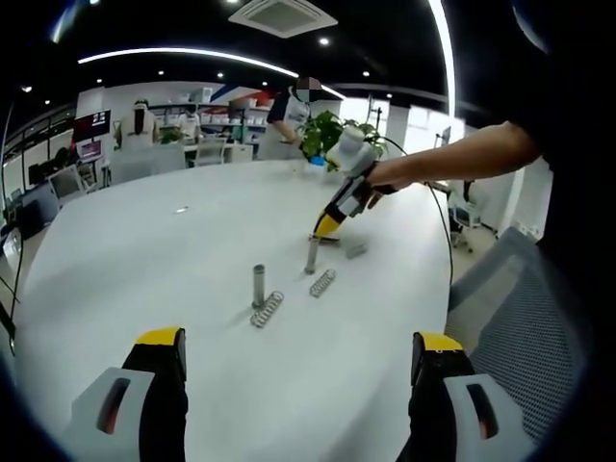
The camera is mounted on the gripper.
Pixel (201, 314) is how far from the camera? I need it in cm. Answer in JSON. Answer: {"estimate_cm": 19.8}
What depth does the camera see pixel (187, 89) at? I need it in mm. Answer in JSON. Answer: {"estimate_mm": 3002}
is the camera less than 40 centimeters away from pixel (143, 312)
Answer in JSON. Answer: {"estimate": true}
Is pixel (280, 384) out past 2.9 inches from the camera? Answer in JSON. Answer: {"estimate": true}
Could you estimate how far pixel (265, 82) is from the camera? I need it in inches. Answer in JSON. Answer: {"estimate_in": 160.2}
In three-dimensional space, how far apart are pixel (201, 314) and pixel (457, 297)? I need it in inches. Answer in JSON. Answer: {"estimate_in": 16.4}
